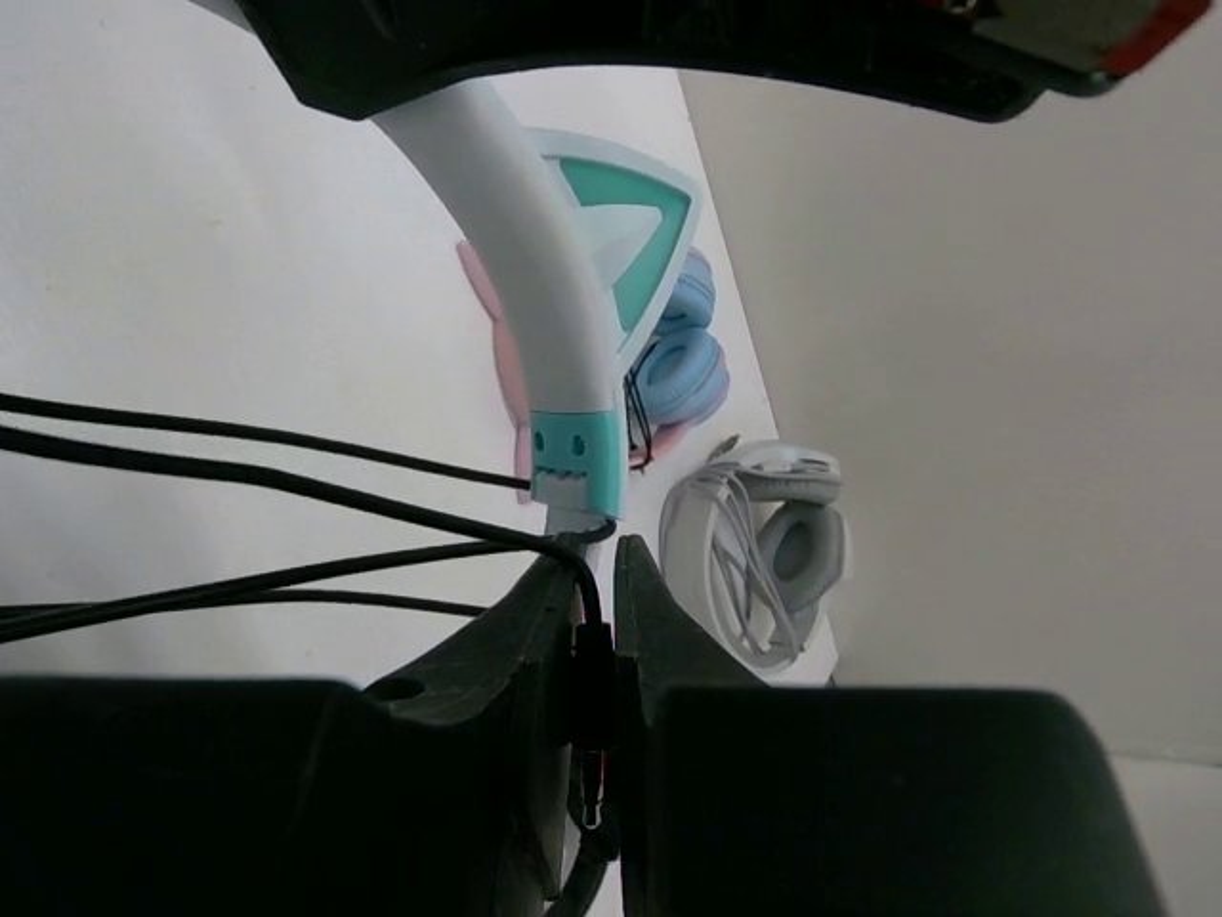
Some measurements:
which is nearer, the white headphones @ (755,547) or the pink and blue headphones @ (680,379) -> The pink and blue headphones.
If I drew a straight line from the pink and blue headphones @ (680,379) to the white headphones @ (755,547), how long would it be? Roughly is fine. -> 23 cm.
